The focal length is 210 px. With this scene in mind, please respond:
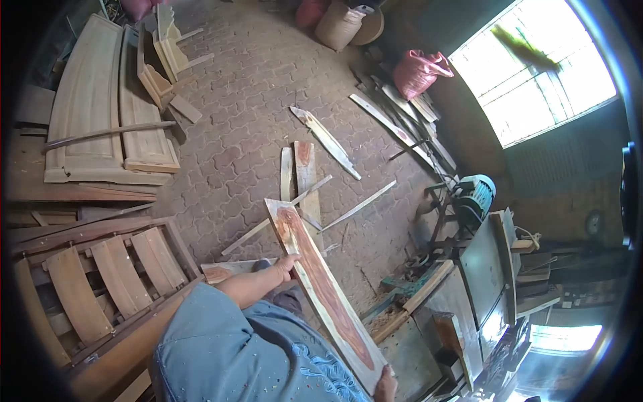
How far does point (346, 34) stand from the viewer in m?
1.624

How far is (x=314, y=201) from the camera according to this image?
1.426 metres

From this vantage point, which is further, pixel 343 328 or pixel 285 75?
pixel 285 75

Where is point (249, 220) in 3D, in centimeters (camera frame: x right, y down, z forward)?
(-48.7, 15.8, 130.4)

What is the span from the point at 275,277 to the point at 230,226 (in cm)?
83.5

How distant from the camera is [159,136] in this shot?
42.43 inches

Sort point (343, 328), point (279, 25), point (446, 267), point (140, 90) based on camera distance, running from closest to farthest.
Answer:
point (343, 328)
point (446, 267)
point (140, 90)
point (279, 25)

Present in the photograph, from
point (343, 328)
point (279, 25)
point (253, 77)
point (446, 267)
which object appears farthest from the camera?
point (279, 25)

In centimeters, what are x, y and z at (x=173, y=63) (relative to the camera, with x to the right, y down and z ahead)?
(-127.5, -114.1, 113.9)

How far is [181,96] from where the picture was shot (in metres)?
1.279

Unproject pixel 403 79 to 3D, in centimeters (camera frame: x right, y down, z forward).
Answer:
(73.6, -107.5, 156.4)

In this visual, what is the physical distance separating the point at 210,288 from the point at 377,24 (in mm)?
2437

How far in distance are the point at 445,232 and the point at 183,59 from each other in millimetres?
3055

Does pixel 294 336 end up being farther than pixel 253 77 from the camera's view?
No

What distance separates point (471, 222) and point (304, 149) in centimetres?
137.7

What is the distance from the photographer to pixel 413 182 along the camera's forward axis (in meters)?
1.798

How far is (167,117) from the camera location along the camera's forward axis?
3.934 feet

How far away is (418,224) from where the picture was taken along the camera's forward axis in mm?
1671

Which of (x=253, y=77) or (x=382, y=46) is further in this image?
(x=382, y=46)

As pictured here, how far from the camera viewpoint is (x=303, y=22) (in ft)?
5.656

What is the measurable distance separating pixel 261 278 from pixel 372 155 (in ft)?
4.697

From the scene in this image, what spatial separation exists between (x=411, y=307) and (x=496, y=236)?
705 millimetres

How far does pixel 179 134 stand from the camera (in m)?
1.240
